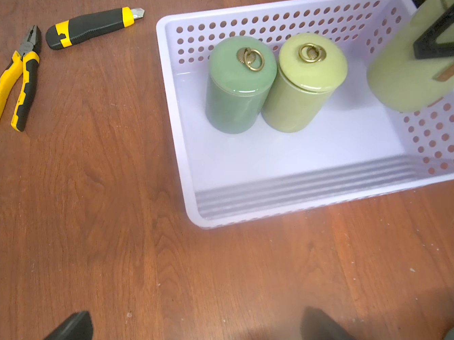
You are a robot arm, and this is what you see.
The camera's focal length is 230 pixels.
the green canister seen at (243, 66) aperture needed	2.8 inches
closer: the basket seen at (365, 151) or the green canister seen at (243, 66)	the green canister
